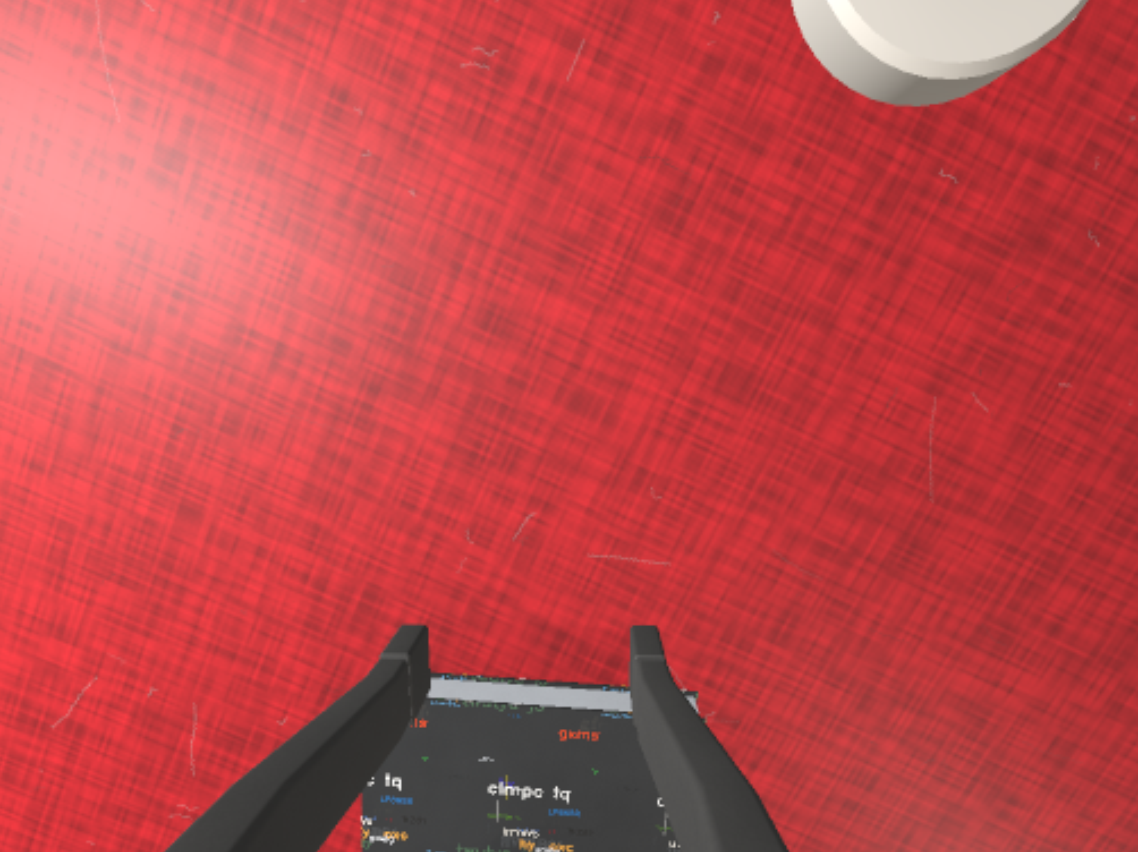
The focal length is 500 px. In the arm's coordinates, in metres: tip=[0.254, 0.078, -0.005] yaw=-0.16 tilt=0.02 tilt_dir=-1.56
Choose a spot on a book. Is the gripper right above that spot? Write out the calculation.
Book: at (520, 816)
Spot straight below the gripper: (540, 602)
Error right in the picture ≈ -0.008 m
Error up in the picture ≈ -0.080 m
Picture right, in the arm's axes = (cos(yaw), sin(yaw)) = (cos(-0.16), sin(-0.16)) = (0.987, -0.159)
Picture up, in the arm's axes = (-sin(yaw), cos(yaw)) = (0.159, 0.987)
Move = error right · picture right + error up · picture up = -0.008 · (0.987, -0.159) + (-0.080) · (0.159, 0.987) = (-0.021, -0.078) m
Target = tip + move = (0.254, 0.078) + (-0.021, -0.078) = (0.233, 0.000) m
Distance to move = √((-0.021)² + (-0.078)²) = 0.081 m
Lined up (within 0.02 m)? 0.081 ≥ 0.02, so no
